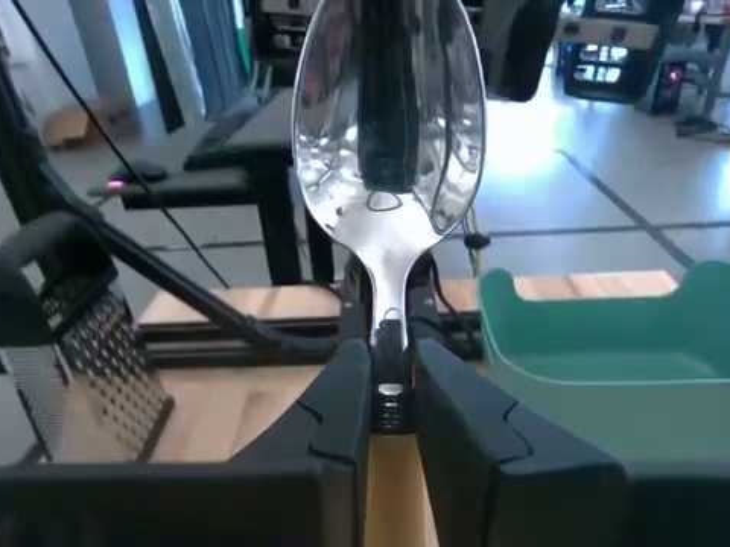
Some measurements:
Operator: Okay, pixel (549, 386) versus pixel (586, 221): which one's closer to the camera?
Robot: pixel (549, 386)
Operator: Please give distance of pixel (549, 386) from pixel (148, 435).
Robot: around 386mm
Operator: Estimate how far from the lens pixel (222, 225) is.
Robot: around 3087mm
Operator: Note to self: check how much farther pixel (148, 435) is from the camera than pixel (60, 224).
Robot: around 93mm
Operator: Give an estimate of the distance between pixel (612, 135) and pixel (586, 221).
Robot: around 1802mm
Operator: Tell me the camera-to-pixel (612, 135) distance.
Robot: around 4166mm
